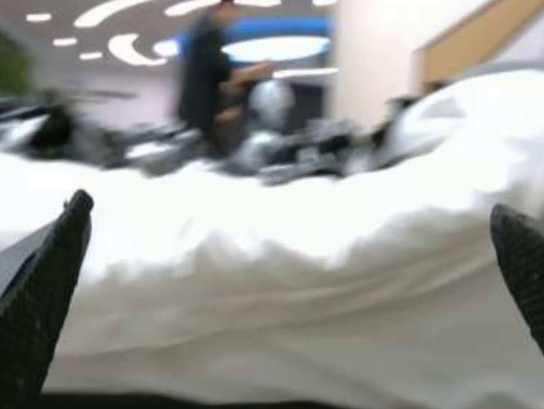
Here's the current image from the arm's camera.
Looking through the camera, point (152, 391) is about 24.1 in away.
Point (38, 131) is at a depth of 27.1 in.
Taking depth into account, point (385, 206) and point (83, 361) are 16.8 in apart.
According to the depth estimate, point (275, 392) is 25.0 in from the camera.
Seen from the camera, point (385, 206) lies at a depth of 25.1 in.
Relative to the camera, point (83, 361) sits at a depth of 22.9 in.
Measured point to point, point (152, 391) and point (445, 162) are 19.0 in apart.
